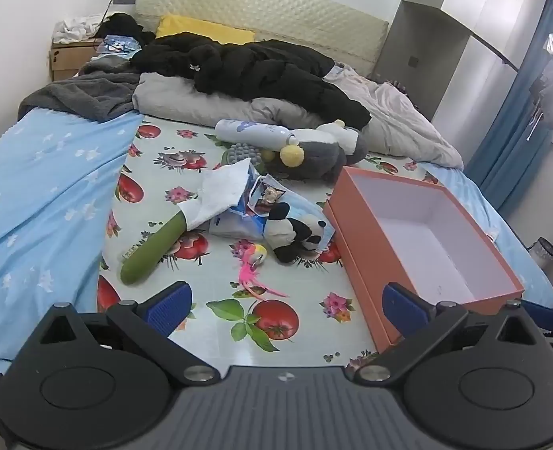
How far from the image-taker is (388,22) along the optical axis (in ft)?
5.988

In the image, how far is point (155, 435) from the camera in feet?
0.131

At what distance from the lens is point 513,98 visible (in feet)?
5.904

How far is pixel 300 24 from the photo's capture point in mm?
1763

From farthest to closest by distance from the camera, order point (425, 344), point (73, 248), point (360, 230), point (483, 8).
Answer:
1. point (483, 8)
2. point (360, 230)
3. point (73, 248)
4. point (425, 344)

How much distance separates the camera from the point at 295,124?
0.871 metres

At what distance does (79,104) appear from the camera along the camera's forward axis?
2.294 ft

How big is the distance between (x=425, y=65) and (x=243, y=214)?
2332 millimetres

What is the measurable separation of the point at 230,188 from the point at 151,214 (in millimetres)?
158

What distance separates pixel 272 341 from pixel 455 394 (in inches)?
14.71

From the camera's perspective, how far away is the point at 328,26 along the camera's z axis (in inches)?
70.19

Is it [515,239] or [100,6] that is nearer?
[515,239]

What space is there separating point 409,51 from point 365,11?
0.517m

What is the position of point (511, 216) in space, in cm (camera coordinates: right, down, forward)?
(208.5, -6.1, 204.8)

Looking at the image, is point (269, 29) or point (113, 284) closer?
point (113, 284)

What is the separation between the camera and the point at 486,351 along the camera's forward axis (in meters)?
0.056

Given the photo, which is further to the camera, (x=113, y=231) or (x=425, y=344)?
(x=113, y=231)

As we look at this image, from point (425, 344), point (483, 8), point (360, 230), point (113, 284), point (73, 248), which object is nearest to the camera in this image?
point (425, 344)

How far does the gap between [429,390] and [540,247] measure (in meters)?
2.523

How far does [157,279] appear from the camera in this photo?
0.419m

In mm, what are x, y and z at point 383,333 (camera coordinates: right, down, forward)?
(159, 164, 407)

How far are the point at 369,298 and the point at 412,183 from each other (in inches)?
13.07

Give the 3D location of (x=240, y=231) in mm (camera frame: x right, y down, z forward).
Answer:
(-63, 12, 523)
